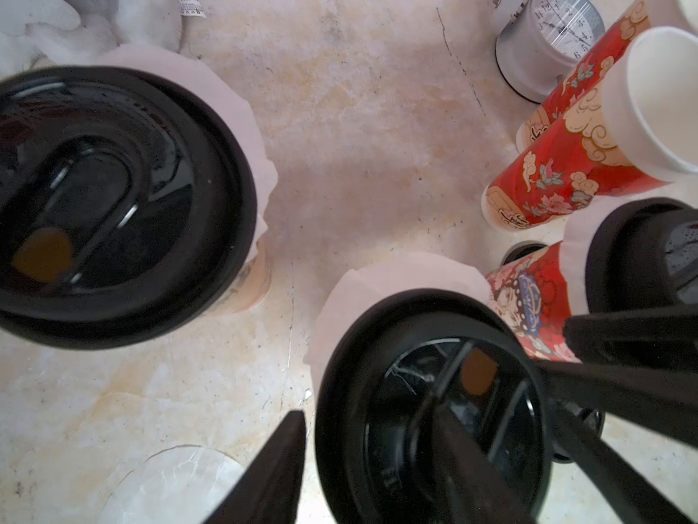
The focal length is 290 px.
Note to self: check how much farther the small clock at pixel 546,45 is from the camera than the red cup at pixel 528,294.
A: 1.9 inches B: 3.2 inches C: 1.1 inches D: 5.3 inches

D: 5.3 inches

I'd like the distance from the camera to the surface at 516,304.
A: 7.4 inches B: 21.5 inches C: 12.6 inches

A: 7.4 inches

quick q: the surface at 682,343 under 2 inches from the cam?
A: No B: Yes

A: No

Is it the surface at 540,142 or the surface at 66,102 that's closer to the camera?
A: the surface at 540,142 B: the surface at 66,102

B: the surface at 66,102

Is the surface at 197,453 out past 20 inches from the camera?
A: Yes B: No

B: No

